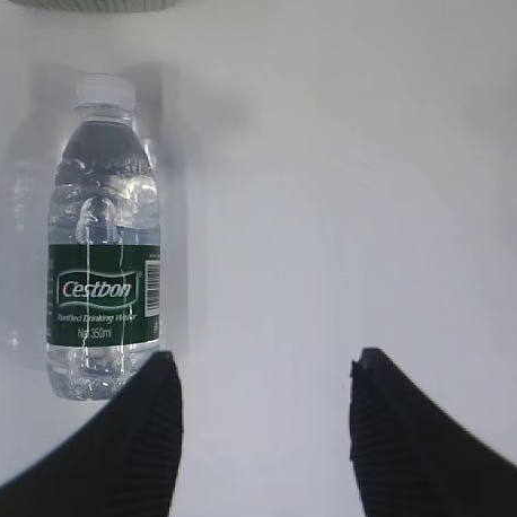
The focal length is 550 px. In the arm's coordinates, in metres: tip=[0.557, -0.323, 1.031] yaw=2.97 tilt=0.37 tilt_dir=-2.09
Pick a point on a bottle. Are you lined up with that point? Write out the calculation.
Bottle: pixel (103, 296)
Where the gripper would land: (209, 258)
Error right in the image: about -0.058 m
Error up in the image: about -0.013 m
Image right, in the arm's axes = (cos(yaw), sin(yaw)) = (cos(2.97), sin(2.97)) = (-0.985, 0.171)
Image up, in the arm's axes = (-sin(yaw), cos(yaw)) = (-0.171, -0.985)
Move = error right * image right + error up * image up = -0.058 * (-0.985, 0.171) + (-0.013) * (-0.171, -0.985) = (0.059, 0.003) m
Goal = tip + move = (0.557, -0.323) + (0.059, 0.003) = (0.616, -0.320) m
Length of the move = sqrt(0.059^2 + 0.003^2) = 0.059 m
Lined up (within 0.02 m)? 0.059 >= 0.02, so no
